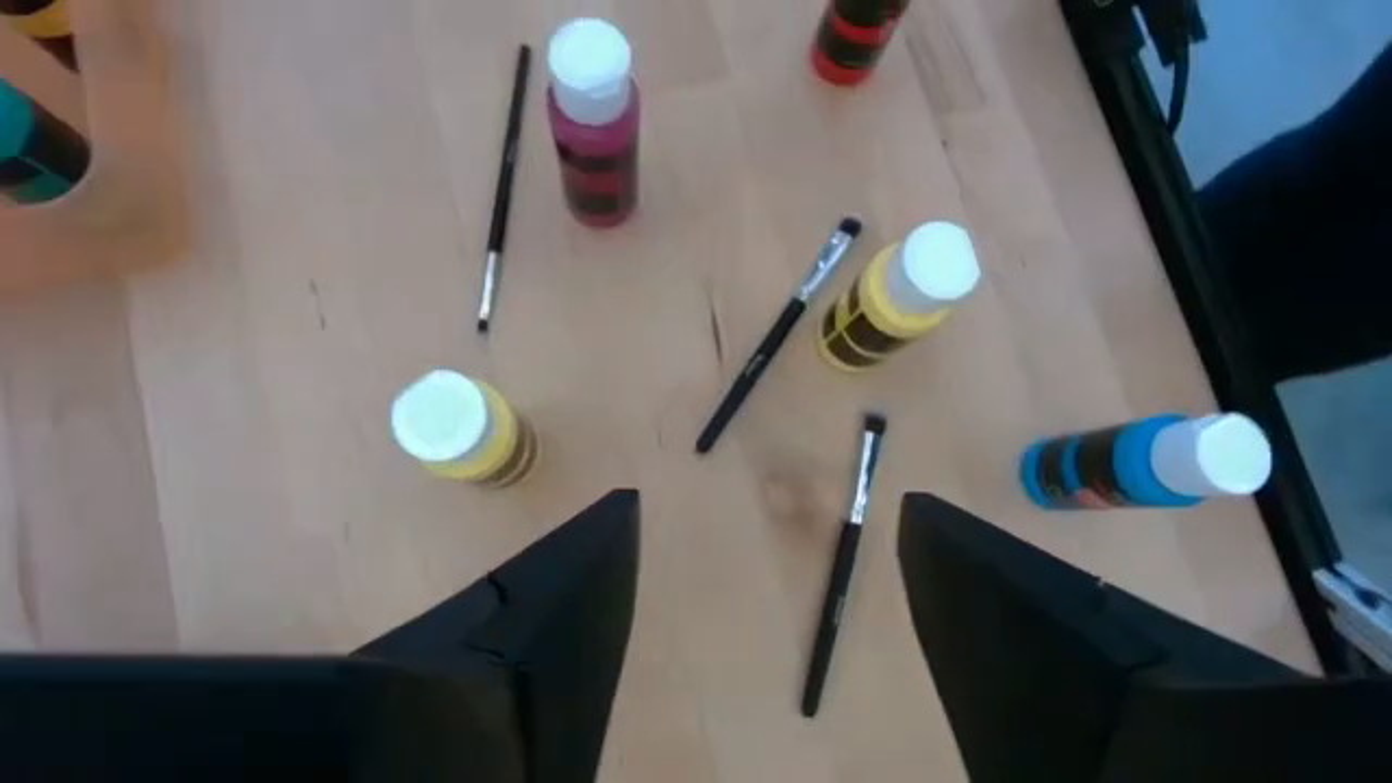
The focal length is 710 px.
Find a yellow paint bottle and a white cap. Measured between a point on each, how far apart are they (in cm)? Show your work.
Yellow paint bottle: at (921, 275), depth ~ 22.9 cm
White cap: at (592, 53), depth ~ 22.6 cm
Difference in the image plane ~ 12.8 cm
Depth difference = 22.9 - 22.6 = 0.3 cm
Distance = sqrt(difference in the image plane**2 + depth difference**2) = sqrt(12.8**2 + 0.3**2) = 12.8 cm
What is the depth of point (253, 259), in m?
0.301
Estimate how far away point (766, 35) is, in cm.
35.1
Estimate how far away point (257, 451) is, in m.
0.287
